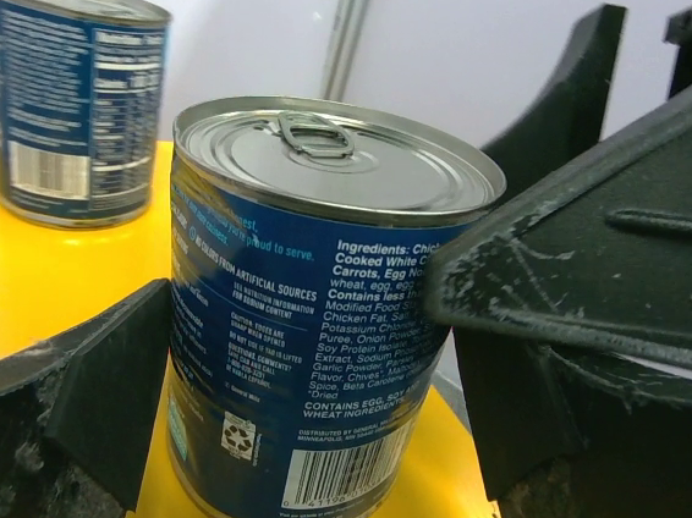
(1) Which way is the blue Progresso soup can at pixel (75,50) from the fingertips, left or right, and how far, in cm? Round it.
Solution: 10 left
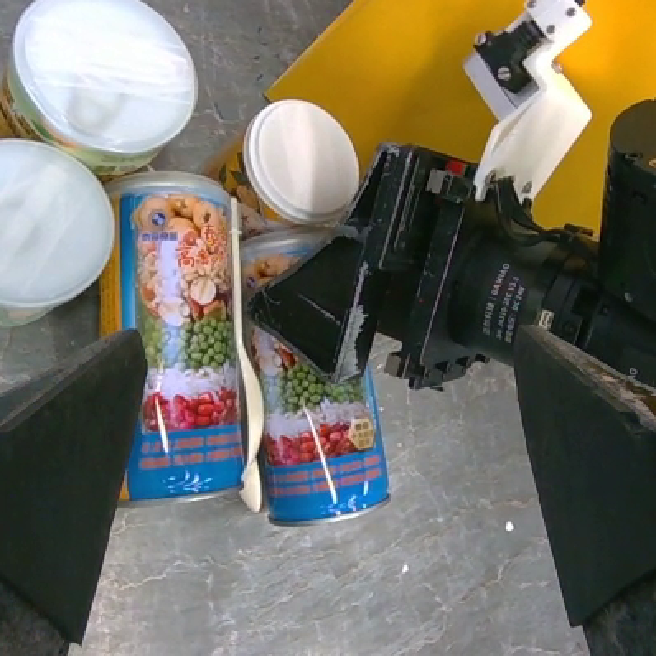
(2) Which way is the blue-labelled can at pixel (167,281) from the fingertips, left or right, and how far, in cm? Round it.
Solution: 7 left
